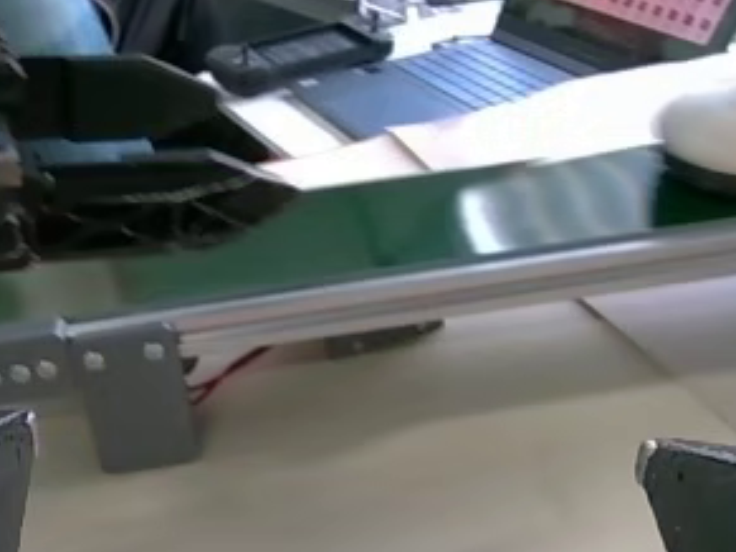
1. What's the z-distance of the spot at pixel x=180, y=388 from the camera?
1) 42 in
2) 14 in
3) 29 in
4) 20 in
2
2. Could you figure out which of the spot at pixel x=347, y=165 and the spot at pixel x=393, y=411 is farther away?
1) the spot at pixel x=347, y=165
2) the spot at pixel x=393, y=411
1
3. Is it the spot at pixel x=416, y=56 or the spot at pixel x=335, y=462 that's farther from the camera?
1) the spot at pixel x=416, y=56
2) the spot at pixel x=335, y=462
1
